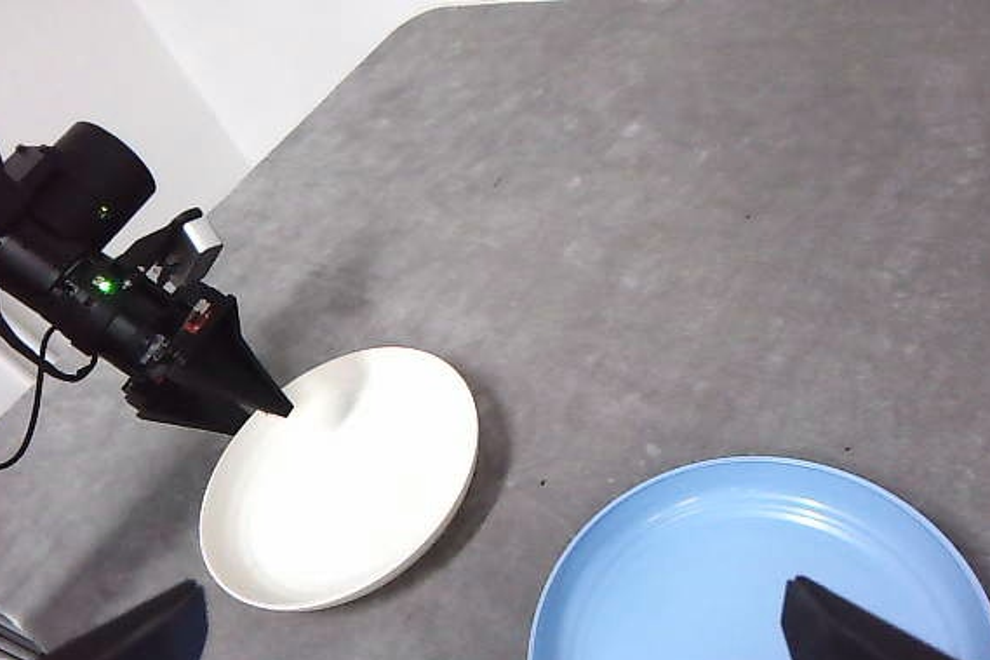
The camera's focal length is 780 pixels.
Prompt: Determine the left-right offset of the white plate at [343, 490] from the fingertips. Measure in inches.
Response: left 3.9 in

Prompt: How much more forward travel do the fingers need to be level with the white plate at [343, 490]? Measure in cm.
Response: 35.9 cm

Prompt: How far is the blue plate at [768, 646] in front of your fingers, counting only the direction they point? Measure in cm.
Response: 19.4 cm

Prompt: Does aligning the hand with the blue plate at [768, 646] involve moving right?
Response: yes

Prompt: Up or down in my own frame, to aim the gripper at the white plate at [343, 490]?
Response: down

